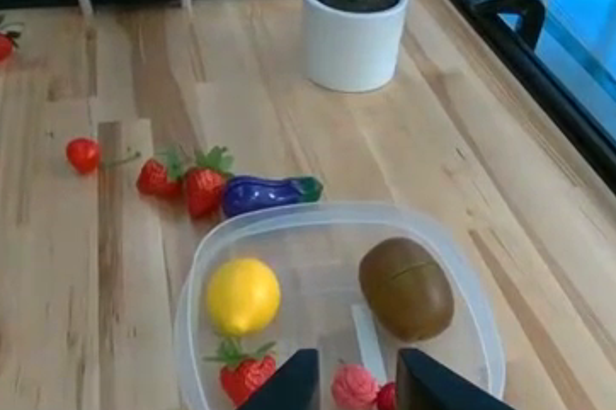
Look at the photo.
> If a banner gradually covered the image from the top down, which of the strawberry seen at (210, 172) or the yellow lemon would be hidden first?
The strawberry
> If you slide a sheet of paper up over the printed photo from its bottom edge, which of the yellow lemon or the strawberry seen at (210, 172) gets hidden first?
The yellow lemon
